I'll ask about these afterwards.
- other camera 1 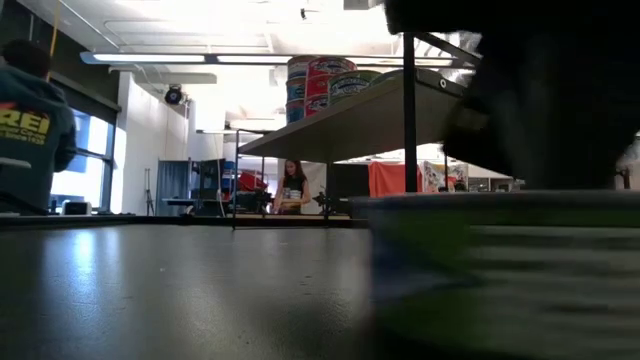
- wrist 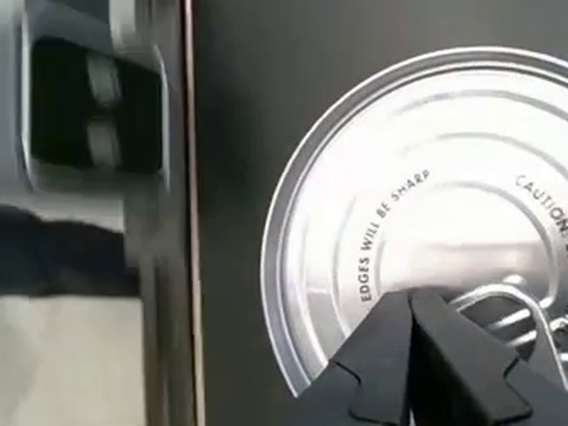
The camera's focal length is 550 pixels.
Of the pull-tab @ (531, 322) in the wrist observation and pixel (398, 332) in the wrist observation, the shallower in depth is pixel (398, 332) in the wrist observation.
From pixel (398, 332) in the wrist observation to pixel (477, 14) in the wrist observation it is 6.9 centimetres.
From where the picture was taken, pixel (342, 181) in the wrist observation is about 12.2 centimetres away.
